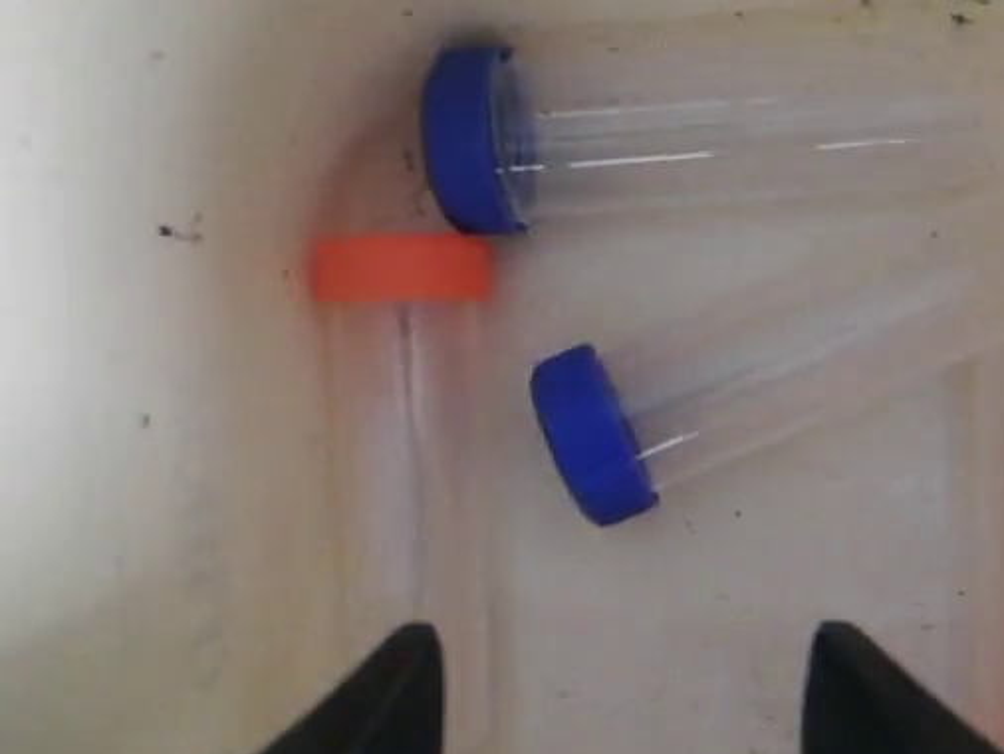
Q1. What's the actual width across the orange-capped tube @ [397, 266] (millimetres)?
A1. Around 14 millimetres across.

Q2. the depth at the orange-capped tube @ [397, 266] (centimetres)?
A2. I'd estimate 19 centimetres.

